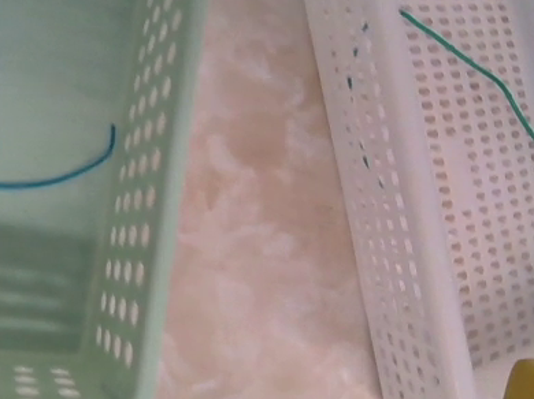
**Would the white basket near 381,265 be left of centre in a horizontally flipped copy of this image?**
Yes.

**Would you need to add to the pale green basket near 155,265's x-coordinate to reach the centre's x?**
Yes.

